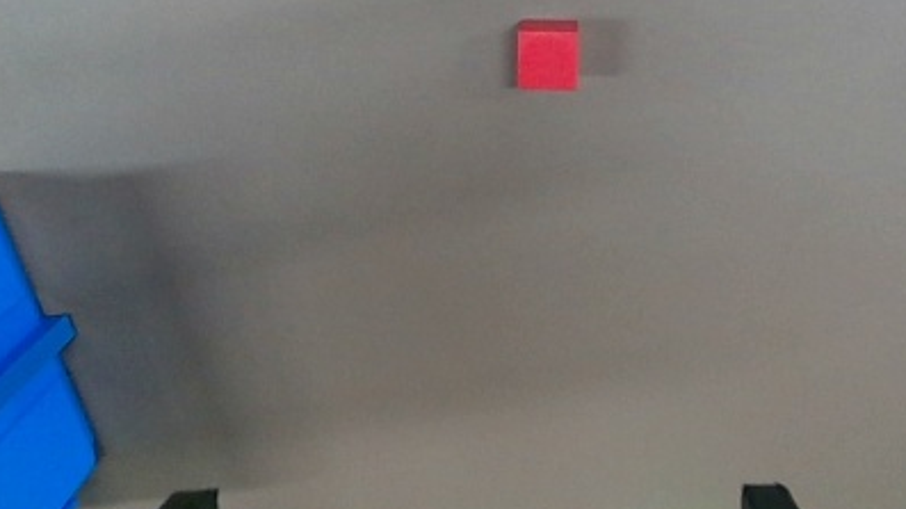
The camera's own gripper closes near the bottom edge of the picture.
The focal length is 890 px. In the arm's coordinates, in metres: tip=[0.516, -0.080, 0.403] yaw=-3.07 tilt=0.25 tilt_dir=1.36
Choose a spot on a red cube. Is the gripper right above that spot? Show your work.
Red cube: at (548, 42)
Going straight down, the gripper lands at: (562, 58)
Gap right in the picture ≈ -0.008 m
Gap up in the picture ≈ 0.010 m
Picture right, in the arm's axes = (cos(yaw), sin(yaw)) = (cos(-3.07), sin(-3.07)) = (-0.997, -0.072)
Picture up, in the arm's axes = (-sin(yaw), cos(yaw)) = (0.072, -0.997)
Move = gap right × picture right + gap up × picture up = -0.008 × (-0.997, -0.072) + 0.010 × (0.072, -0.997) = (0.009, -0.009) m
New position = tip + move = (0.516, -0.080) + (0.009, -0.009) = (0.525, -0.089) m
Distance to move = √(0.009² + (-0.009)²) = 0.013 m
Lined up (within 0.02 m)? 0.013 < 0.02, so yes
